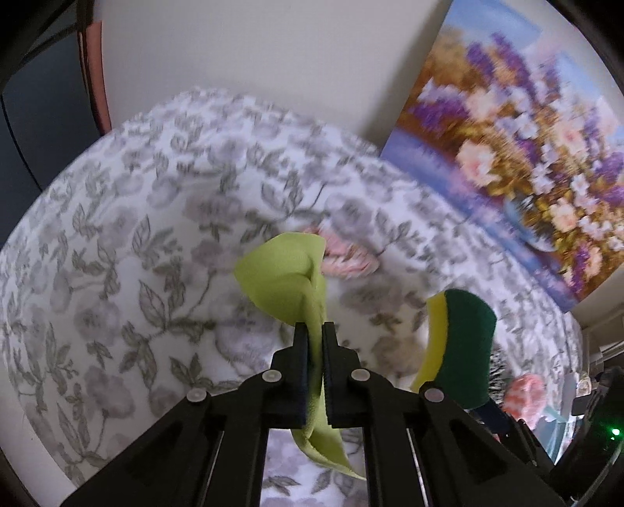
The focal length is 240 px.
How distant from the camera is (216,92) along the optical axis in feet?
1.364

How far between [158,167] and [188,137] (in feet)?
0.271

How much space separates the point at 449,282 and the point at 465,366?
163 millimetres

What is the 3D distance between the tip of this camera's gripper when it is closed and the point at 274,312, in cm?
2.5

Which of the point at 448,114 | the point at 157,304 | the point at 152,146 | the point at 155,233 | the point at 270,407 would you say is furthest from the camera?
the point at 152,146

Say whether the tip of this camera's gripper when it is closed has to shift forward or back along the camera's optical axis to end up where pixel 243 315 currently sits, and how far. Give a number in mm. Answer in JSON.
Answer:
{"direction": "forward", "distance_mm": 84}

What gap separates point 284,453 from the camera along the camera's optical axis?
16.2cm

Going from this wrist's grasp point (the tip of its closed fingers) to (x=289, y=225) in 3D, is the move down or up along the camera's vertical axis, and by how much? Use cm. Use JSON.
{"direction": "up", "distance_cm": 8.4}

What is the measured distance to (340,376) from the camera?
8.1 cm

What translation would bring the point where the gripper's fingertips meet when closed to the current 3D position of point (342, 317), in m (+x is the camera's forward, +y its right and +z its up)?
(0.103, 0.031, -0.014)

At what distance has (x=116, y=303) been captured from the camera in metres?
0.187

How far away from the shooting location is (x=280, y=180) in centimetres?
30.5

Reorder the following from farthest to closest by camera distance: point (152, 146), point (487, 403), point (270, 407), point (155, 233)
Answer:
point (152, 146)
point (155, 233)
point (487, 403)
point (270, 407)

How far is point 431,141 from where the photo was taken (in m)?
0.314

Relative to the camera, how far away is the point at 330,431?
0.403 feet

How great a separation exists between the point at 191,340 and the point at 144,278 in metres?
0.086

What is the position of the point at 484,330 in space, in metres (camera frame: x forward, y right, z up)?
(0.155, 0.143, -0.052)

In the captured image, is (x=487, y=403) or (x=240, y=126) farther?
(x=240, y=126)

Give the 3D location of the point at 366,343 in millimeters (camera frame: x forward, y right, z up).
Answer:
(226, 55, -74)

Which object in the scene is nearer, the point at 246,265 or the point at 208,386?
the point at 246,265

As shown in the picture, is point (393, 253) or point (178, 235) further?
point (393, 253)

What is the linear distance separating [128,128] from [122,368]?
1.491ft

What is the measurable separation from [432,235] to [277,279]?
0.269 metres

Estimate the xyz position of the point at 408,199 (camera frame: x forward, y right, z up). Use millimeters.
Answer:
(341, 152, 108)

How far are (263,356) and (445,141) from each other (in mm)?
394

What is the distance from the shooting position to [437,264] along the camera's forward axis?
0.956ft

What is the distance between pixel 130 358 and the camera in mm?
169
